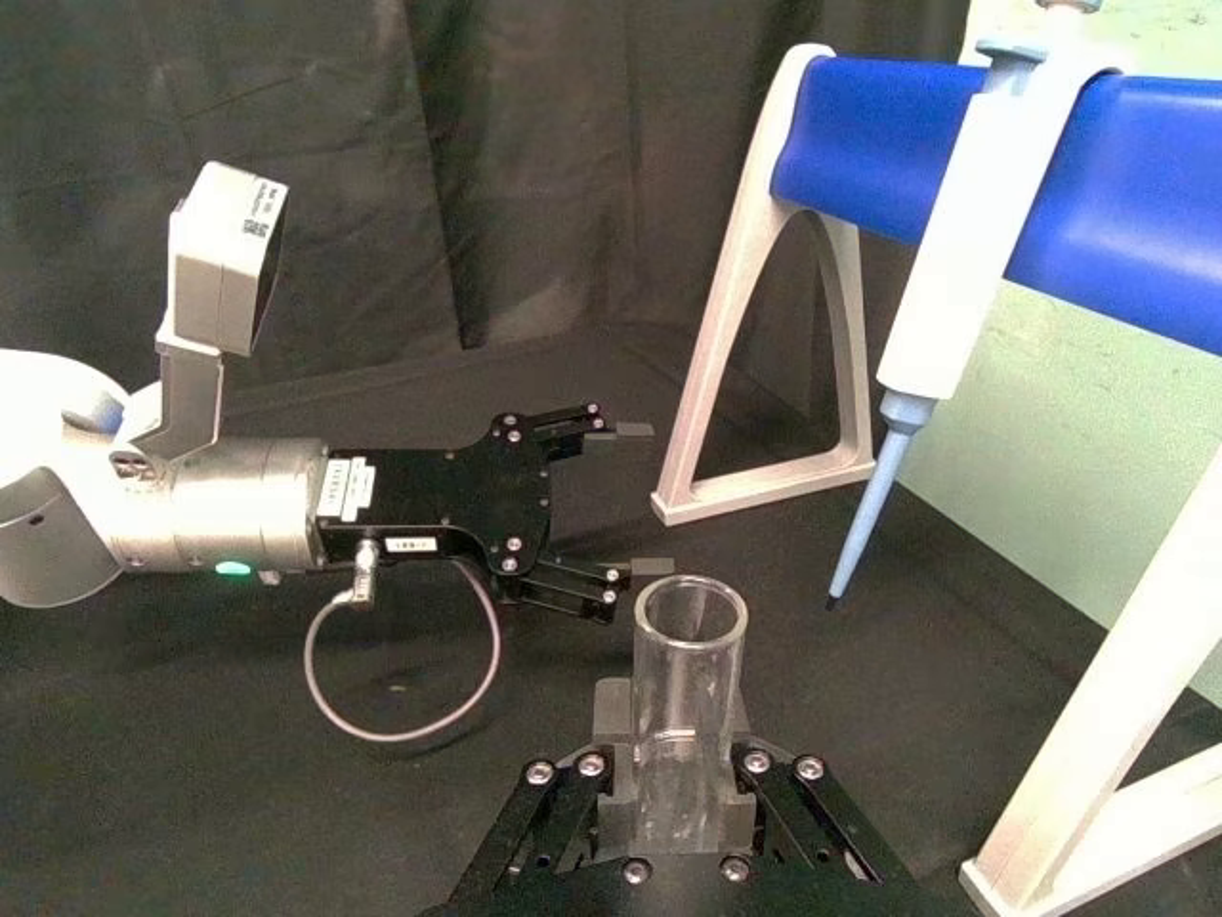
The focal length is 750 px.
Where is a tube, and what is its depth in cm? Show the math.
Pixel: (690, 616)
Edge pixels: (633, 711), (730, 717)
Apparent size = √((730 - 633)² + (717 - 711)²) = 97 px
Actual size ≈ 1.8 cm
Depth = focal length · actual size / apparent size = 750 · 1.8 / 97 = 13.9 cm
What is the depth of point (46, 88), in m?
0.54
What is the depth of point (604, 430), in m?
0.36
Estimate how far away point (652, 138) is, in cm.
70.7
